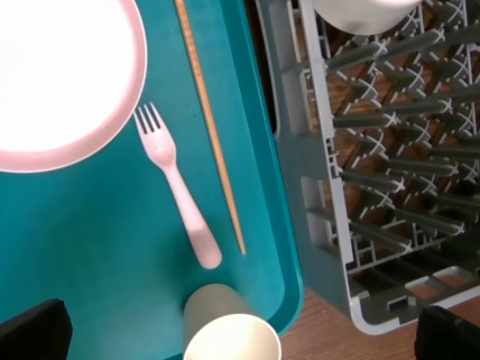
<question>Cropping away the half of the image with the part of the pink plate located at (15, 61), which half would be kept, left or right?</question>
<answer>right</answer>
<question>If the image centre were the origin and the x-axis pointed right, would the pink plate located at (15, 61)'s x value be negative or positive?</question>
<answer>negative</answer>
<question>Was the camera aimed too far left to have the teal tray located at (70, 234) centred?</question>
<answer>no</answer>
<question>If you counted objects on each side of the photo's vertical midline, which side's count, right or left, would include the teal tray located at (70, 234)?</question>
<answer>left</answer>
